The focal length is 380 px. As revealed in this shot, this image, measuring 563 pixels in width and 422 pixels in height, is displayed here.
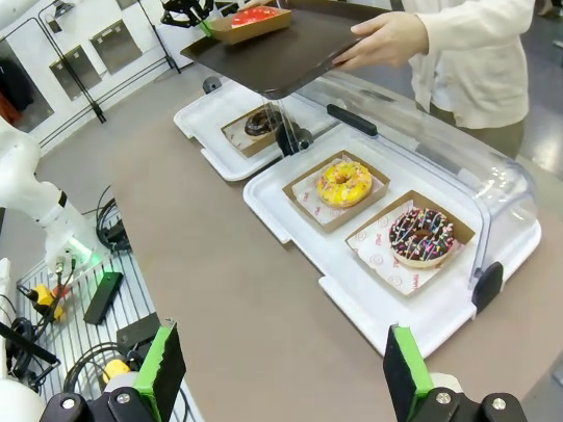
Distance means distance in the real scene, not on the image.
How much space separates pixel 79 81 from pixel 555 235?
4.296 metres

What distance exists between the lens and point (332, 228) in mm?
593

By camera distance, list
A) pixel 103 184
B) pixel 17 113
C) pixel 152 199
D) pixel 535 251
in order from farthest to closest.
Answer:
1. pixel 17 113
2. pixel 103 184
3. pixel 152 199
4. pixel 535 251

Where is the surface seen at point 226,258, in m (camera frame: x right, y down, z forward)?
(-0.095, 0.081, 0.641)

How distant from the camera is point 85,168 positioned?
2.977 metres

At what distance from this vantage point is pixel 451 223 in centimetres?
50.0

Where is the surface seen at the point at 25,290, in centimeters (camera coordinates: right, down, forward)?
(-74.4, 22.3, 90.5)

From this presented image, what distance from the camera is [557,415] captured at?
864 millimetres

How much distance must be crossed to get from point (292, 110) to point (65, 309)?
800 mm

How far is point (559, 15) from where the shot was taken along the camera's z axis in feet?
8.814

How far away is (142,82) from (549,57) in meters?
4.041

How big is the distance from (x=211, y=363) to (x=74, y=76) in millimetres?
4039

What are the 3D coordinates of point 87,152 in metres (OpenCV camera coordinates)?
(-1.818, -0.576, 3.224)

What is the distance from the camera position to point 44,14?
2.964 metres

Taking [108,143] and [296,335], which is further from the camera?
[108,143]

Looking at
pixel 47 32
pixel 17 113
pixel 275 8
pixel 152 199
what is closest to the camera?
pixel 275 8

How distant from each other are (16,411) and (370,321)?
43.8 cm

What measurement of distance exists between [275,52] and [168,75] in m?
3.710

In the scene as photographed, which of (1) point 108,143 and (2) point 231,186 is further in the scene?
(1) point 108,143

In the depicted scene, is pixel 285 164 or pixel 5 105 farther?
pixel 5 105

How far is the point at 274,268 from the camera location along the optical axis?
0.594m

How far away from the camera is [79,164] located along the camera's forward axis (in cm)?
308.9

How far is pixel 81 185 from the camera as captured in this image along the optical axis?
2.799 m
